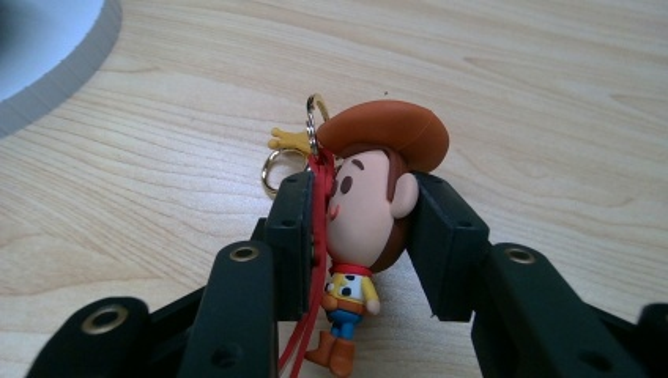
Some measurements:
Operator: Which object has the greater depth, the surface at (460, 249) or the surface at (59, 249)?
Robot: the surface at (59, 249)
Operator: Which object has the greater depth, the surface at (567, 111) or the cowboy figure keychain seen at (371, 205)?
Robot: the surface at (567, 111)
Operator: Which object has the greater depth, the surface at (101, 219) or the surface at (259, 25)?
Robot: the surface at (259, 25)
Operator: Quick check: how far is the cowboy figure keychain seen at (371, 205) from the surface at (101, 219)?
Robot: 11.6 cm
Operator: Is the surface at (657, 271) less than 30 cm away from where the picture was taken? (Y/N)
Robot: Y
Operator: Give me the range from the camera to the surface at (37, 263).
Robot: 13.0 cm
